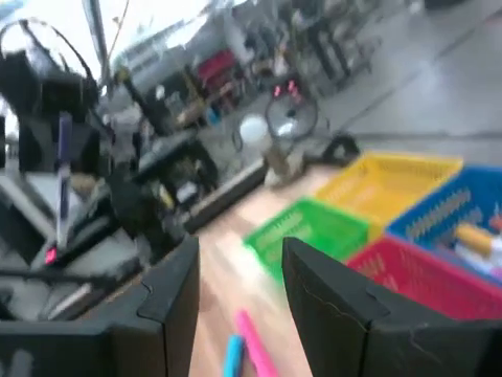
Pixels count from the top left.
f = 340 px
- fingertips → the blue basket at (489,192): 13.4 in
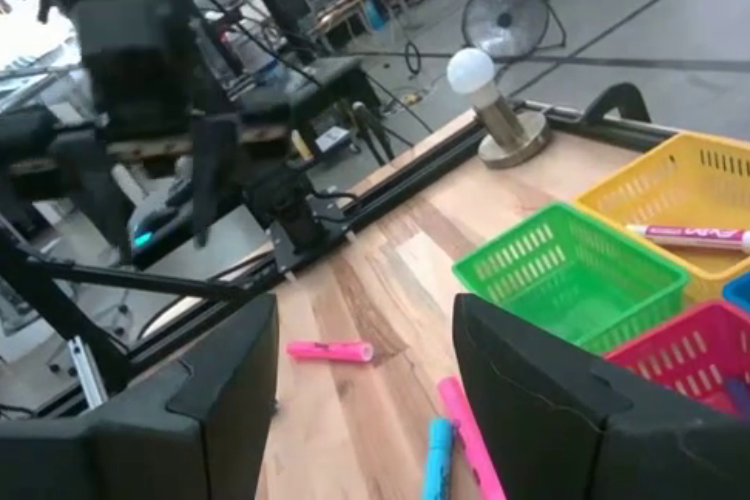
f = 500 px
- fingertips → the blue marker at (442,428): 12.0 in
